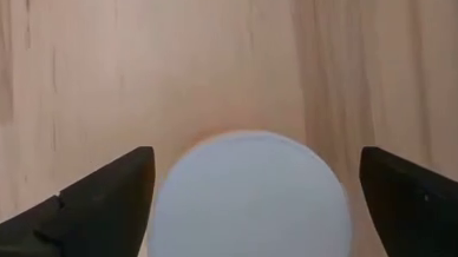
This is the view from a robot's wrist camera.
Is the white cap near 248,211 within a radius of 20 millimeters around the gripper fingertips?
no

